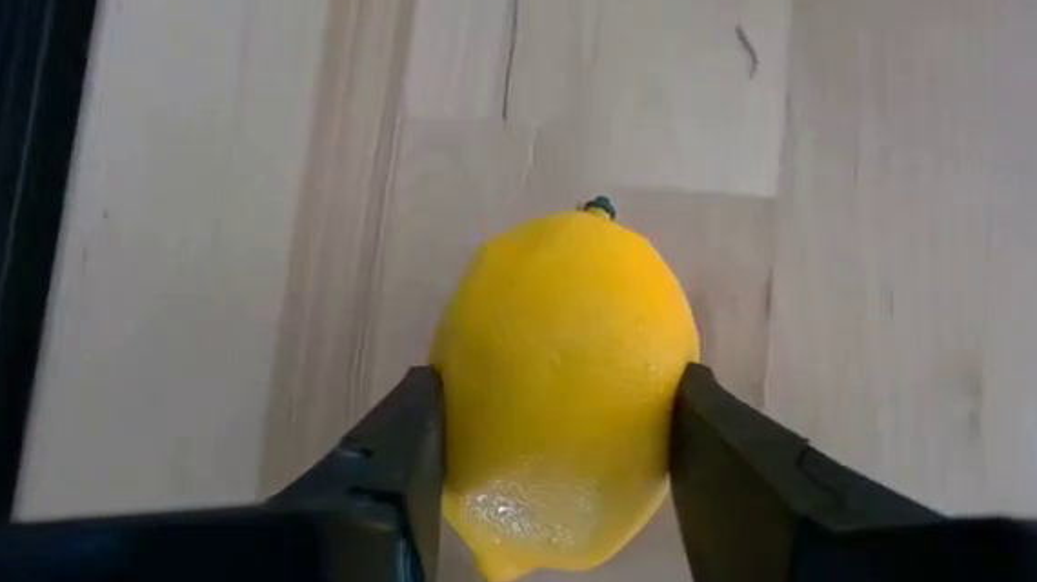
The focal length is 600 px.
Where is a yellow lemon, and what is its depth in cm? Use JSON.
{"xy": [566, 335], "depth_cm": 9.8}
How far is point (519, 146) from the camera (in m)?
0.144
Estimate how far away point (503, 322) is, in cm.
10.0
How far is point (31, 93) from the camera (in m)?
0.158
